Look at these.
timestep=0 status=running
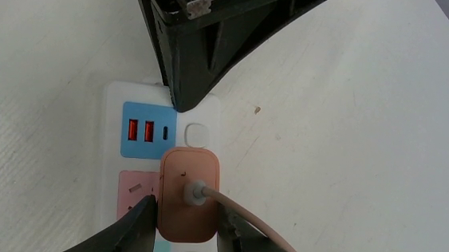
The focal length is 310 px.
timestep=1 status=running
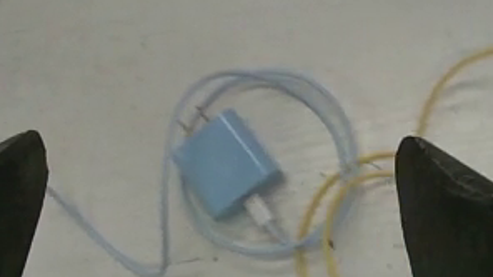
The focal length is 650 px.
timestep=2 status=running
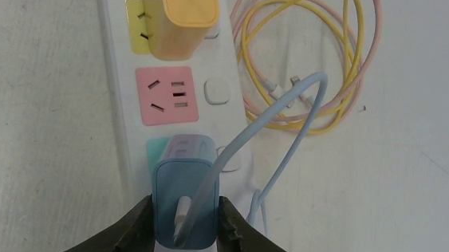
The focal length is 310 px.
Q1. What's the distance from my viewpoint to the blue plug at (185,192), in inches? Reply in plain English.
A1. The depth at the blue plug at (185,192) is 5.3 in.

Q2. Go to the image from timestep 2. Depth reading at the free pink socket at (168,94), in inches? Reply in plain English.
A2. Relative to the camera, the free pink socket at (168,94) sits at a depth of 7.0 in.

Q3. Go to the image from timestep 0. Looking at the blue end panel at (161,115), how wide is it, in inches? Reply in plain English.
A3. The real-world width of the blue end panel at (161,115) is close to 1.3 in.

